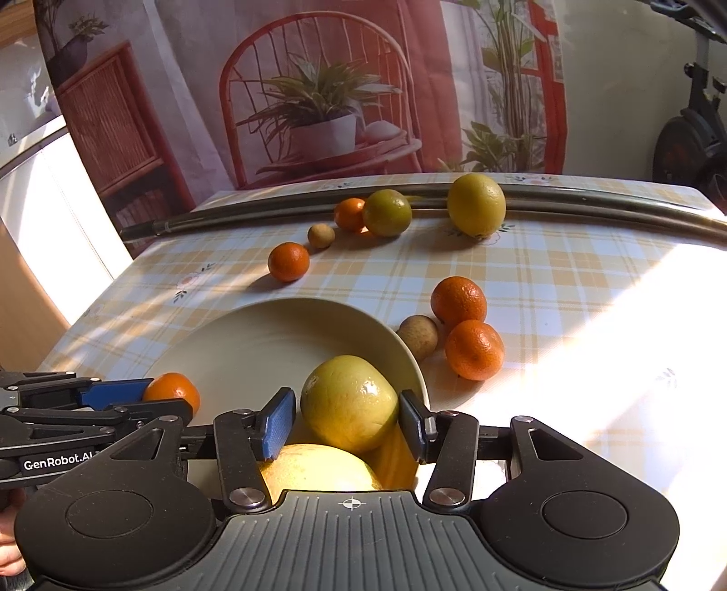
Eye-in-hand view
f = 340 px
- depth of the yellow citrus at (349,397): 126 mm.
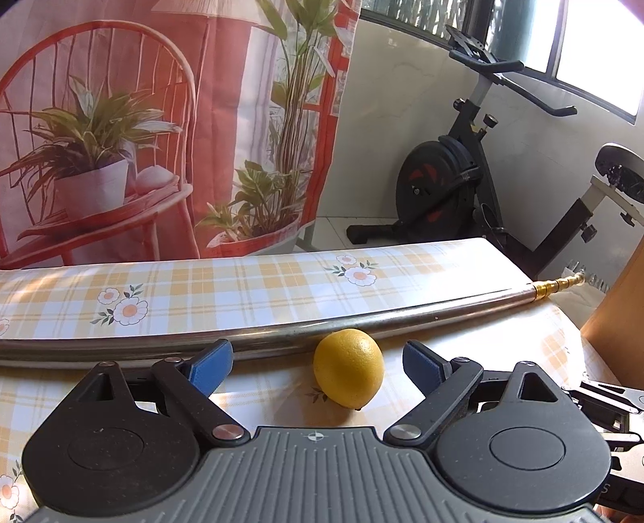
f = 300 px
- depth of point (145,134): 425 mm.
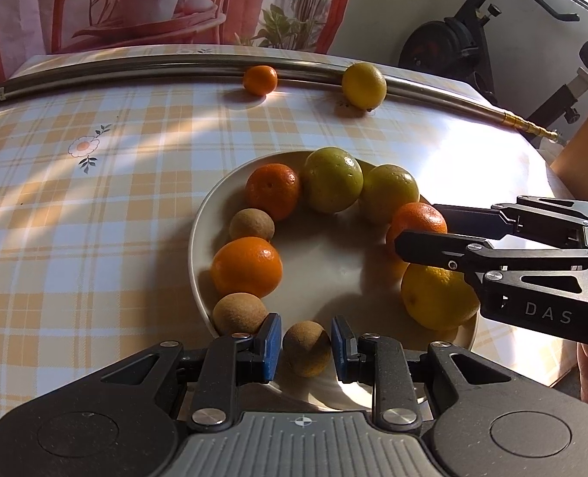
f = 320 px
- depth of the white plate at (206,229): 192 mm.
